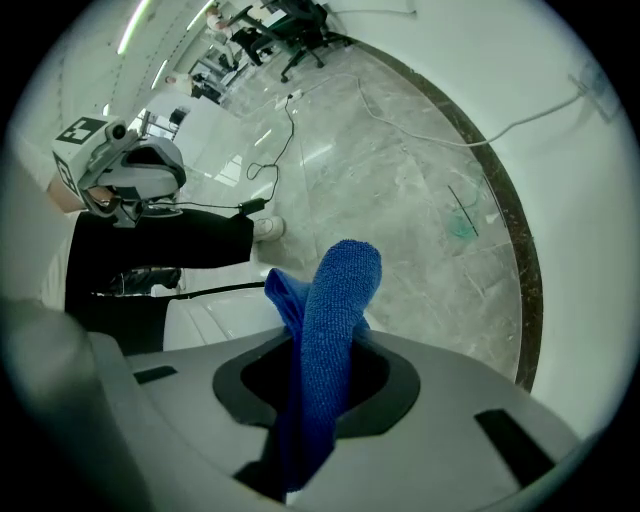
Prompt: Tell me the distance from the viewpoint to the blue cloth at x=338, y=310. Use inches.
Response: 3.0 in

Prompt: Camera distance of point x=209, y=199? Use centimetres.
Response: 124.1 cm

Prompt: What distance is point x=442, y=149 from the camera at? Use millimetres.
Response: 344 mm

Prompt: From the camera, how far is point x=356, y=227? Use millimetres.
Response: 479 mm

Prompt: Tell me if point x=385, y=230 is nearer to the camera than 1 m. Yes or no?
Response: Yes

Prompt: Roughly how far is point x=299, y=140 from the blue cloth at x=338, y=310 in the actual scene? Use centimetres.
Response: 85.8 cm

